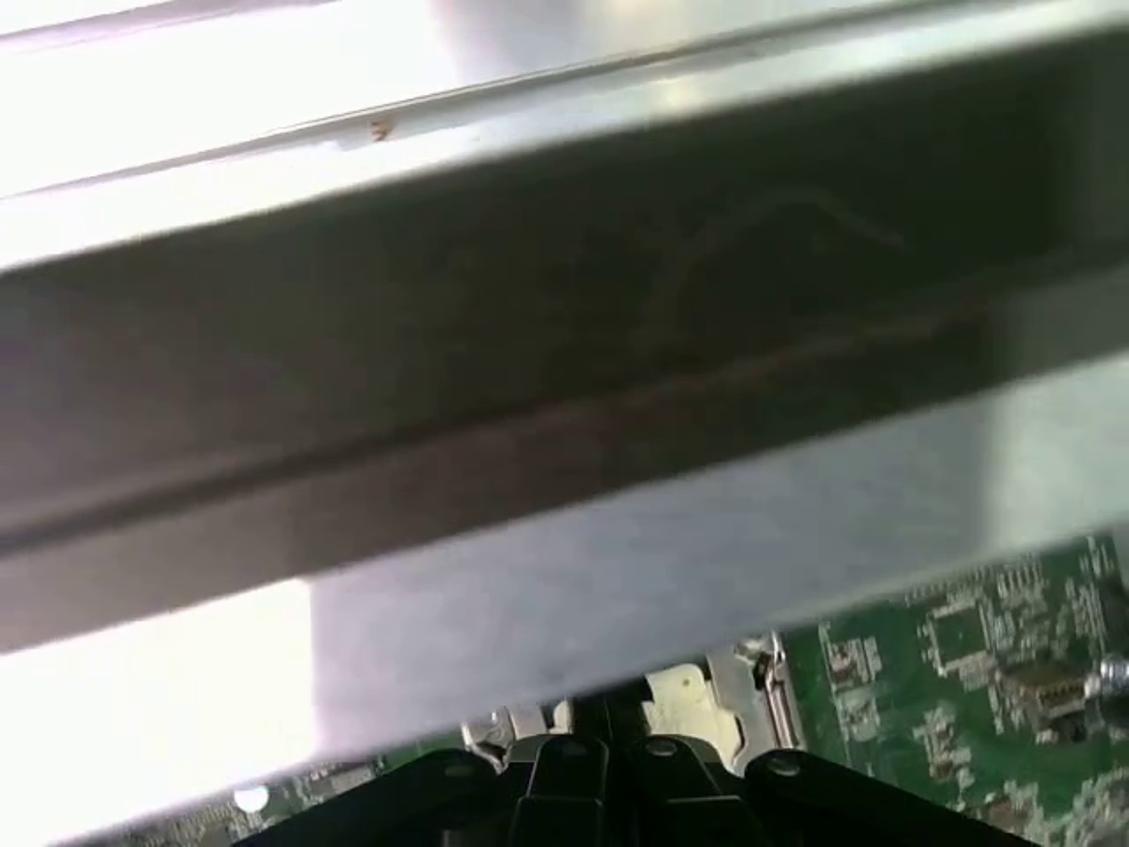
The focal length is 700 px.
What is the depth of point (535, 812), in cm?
9.4
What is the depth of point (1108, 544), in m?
0.19
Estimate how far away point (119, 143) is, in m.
0.19
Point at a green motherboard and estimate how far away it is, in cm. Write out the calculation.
Location: (942, 689)
Endpoints: (794, 690), (1084, 690)
Size in pixels = 1084 − 794 = 290 px
Physical size ≈ 7.4 cm
Distance = focal length × physical size / size in pixels = 700 × 7.4 / 290 = 17.9 cm
